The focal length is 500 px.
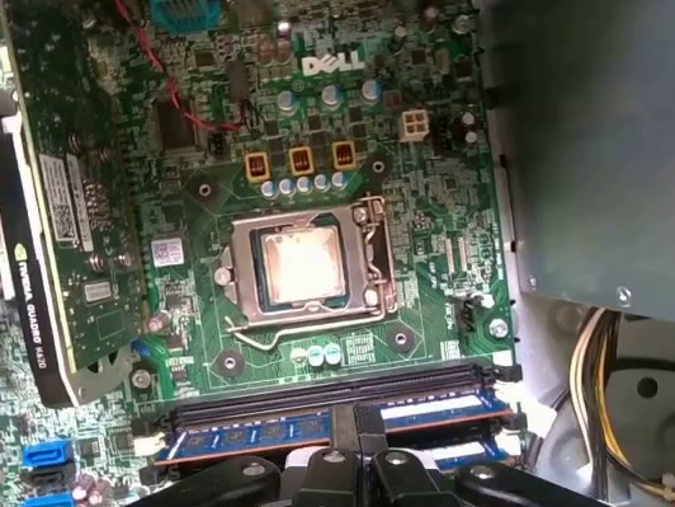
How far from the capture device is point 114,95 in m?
0.210

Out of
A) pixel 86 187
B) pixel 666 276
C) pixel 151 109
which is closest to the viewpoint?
pixel 666 276

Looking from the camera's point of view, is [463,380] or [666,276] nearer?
[666,276]

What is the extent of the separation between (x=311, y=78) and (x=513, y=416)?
0.537 ft

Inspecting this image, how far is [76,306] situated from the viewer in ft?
0.485

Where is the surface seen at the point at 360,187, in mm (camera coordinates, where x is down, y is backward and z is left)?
(-28, -217, -10)

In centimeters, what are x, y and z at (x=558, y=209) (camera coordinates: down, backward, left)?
(-1.6, -19.0, -8.2)

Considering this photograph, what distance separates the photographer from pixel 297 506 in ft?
0.295

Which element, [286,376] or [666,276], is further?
[286,376]

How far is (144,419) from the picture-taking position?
0.203 m

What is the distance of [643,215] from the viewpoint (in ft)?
0.473

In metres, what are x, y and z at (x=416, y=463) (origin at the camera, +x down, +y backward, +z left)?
(0.048, -0.115, -0.018)

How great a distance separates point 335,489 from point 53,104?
14.0 centimetres

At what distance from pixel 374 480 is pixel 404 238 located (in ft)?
0.400

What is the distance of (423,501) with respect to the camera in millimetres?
95

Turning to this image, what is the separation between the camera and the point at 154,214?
212 mm

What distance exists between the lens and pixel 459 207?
22.1 centimetres

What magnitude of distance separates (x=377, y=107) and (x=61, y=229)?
0.134 metres

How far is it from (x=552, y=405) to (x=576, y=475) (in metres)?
0.041

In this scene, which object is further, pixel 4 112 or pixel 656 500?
pixel 656 500

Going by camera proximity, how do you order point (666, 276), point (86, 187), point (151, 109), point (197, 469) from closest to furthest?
point (666, 276), point (86, 187), point (197, 469), point (151, 109)

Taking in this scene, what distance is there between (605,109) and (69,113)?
0.170 metres

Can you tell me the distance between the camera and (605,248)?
0.164 meters
